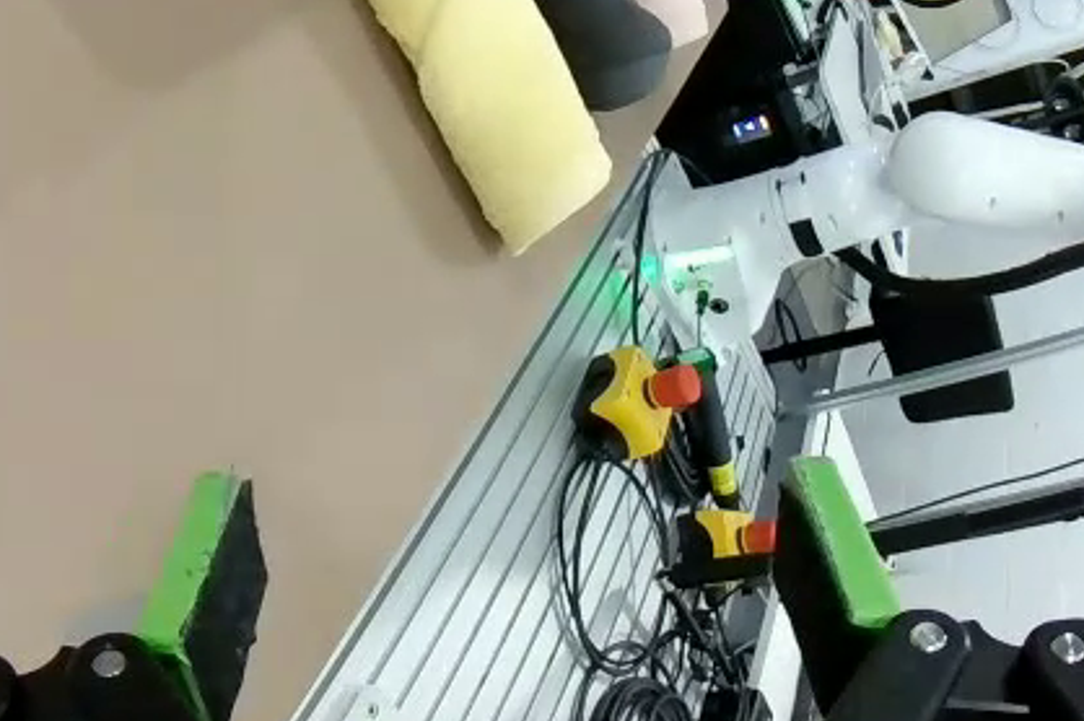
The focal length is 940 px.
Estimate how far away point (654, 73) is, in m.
0.656
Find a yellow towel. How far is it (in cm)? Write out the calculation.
Pixel: (468, 47)
Endpoints: (415, 81), (540, 13)
Span in the image = √((540 - 415)² + (81 - 13)²) = 142 px
Real span ≈ 7.8 cm
Depth = focal length · real span / span in the image = 940 · 7.8 / 142 = 51.6 cm
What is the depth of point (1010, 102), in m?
4.506
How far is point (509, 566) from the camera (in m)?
0.704
